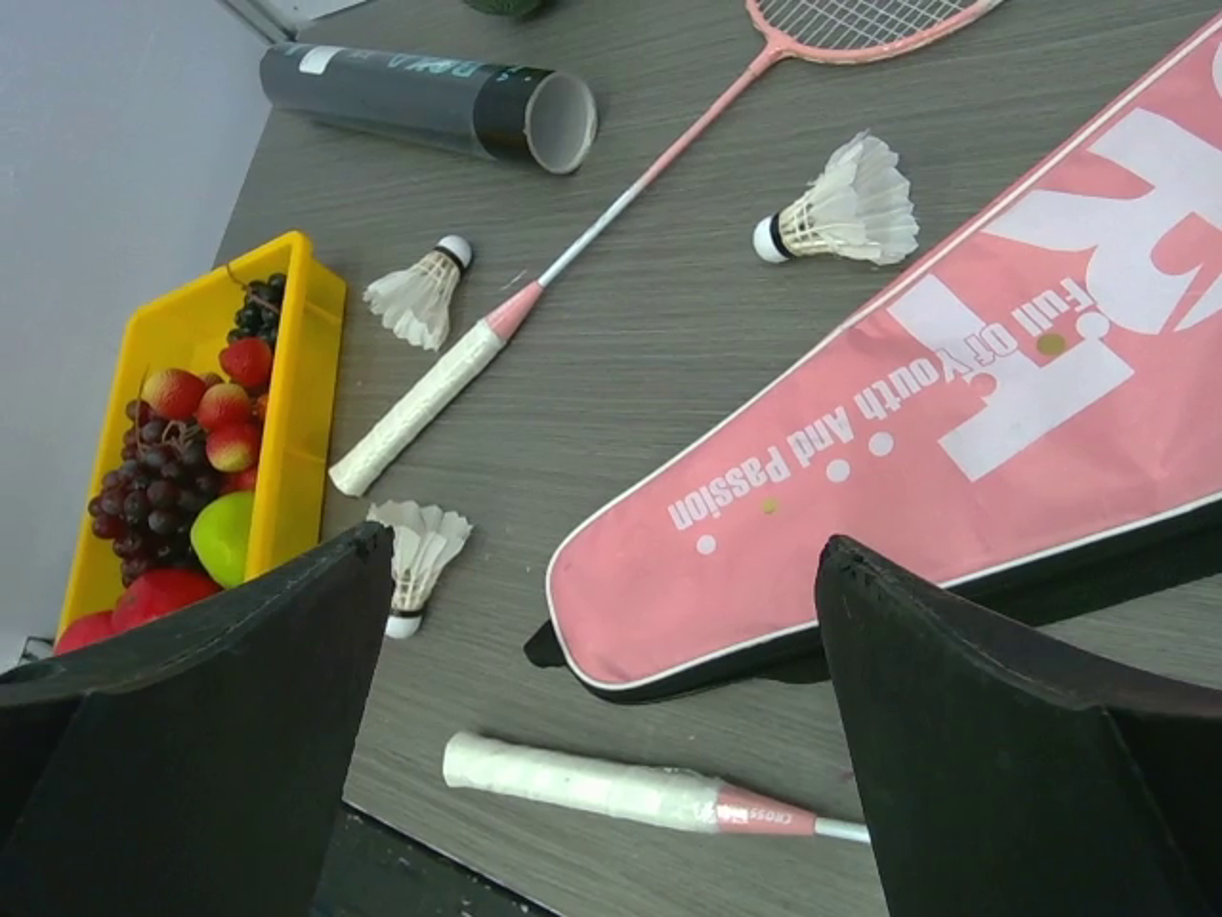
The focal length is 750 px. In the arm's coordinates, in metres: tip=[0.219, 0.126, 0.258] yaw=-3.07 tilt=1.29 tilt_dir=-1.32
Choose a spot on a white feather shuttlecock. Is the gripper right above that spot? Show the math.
White feather shuttlecock: at (854, 211)
Going straight down, the gripper lands at: (879, 659)
Gap right in the image ≈ 0.023 m, ignoring height (the point only appears left of the landing spot because of the viewpoint)
Gap up in the image ≈ 0.208 m
Image right, in the arm's axes = (cos(yaw), sin(yaw)) = (cos(-3.07), sin(-3.07)) = (-0.997, -0.072)
Image up, in the arm's axes = (-sin(yaw), cos(yaw)) = (0.072, -0.997)
Move = gap right · image right + gap up · image up = 0.023 · (-0.997, -0.072) + 0.208 · (0.072, -0.997) = (-0.008, -0.209) m
Goal = tip + move = (0.219, 0.126) + (-0.008, -0.209) = (0.211, -0.083) m
Length of the move = √((-0.008)² + (-0.209)²) = 0.209 m
Lined up (within 0.02 m)? 0.209 ≥ 0.02, so no
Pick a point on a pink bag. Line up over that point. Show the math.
Pink bag: at (1007, 415)
Going straight down, the gripper lands at: (879, 659)
Gap right in the image ≈ 0.071 m
Gap up in the image ≈ 0.102 m
Image right, in the arm's axes = (cos(yaw), sin(yaw)) = (cos(-3.07), sin(-3.07)) = (-0.997, -0.072)
Image up, in the arm's axes = (-sin(yaw), cos(yaw)) = (0.072, -0.997)
Move = gap right · image right + gap up · image up = 0.071 · (-0.997, -0.072) + 0.102 · (0.072, -0.997) = (-0.063, -0.107) m
Goal = tip + move = (0.219, 0.126) + (-0.063, -0.107) = (0.156, 0.019) m
Length of the move = √((-0.063)² + (-0.107)²) = 0.124 m
Already lined up (within 0.02 m)? 0.124 ≥ 0.02, so no
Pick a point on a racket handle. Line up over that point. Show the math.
Racket handle: at (464, 362)
Going straight down, the gripper lands at: (879, 659)
Gap right in the image ≈ -0.248 m
Gap up in the image ≈ 0.206 m
Image right, in the arm's axes = (cos(yaw), sin(yaw)) = (cos(-3.07), sin(-3.07)) = (-0.997, -0.072)
Image up, in the arm's axes = (-sin(yaw), cos(yaw)) = (0.072, -0.997)
Move = gap right · image right + gap up · image up = -0.248 · (-0.997, -0.072) + 0.206 · (0.072, -0.997) = (0.262, -0.188) m
Goal = tip + move = (0.219, 0.126) + (0.262, -0.188) = (0.481, -0.062) m
Length of the move = √(0.262² + (-0.188)²) = 0.322 m
Already lined up (within 0.02 m)? 0.322 ≥ 0.02, so no
